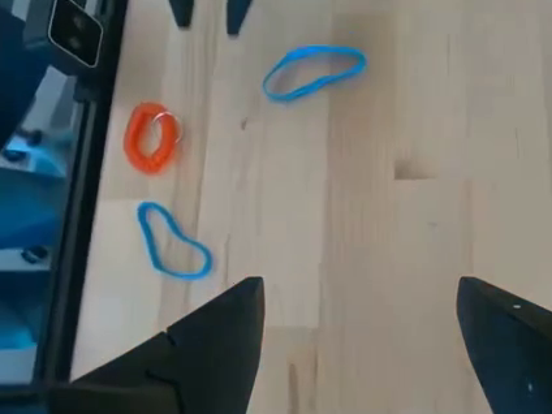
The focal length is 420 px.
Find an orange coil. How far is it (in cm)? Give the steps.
Pixel: (150, 113)
Edge pixels: (140, 169), (163, 106)
Size in the image = sqrt((163 - 140)^2 + (169 - 106)^2) = 67 px
Real size: about 5.3 cm
Distance from the camera = focal length * real size / size in the image = 420 * 5.3 / 67 = 33.2 cm
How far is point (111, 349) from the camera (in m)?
0.304
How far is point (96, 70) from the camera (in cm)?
34.7
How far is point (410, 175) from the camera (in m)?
0.276
